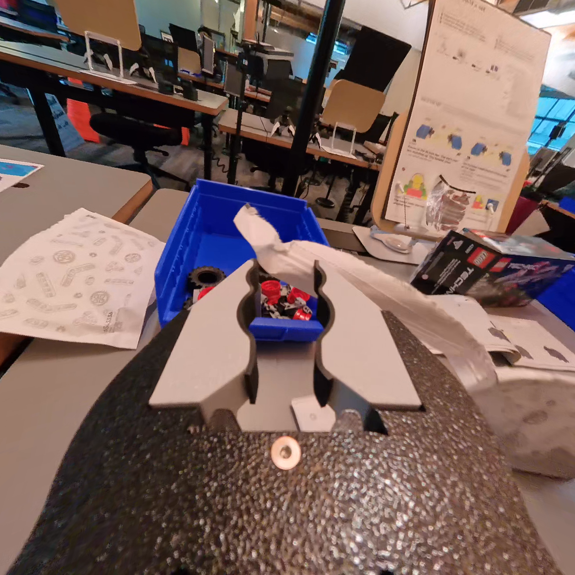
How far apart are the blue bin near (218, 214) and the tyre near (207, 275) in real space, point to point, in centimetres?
16.4 centimetres
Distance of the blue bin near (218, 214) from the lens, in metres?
0.471 metres
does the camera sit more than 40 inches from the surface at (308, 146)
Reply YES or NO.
YES
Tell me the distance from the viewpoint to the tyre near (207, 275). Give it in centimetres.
36.5 centimetres
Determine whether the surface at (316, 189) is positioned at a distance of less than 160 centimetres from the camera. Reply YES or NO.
NO
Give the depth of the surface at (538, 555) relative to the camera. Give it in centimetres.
4.1 centimetres
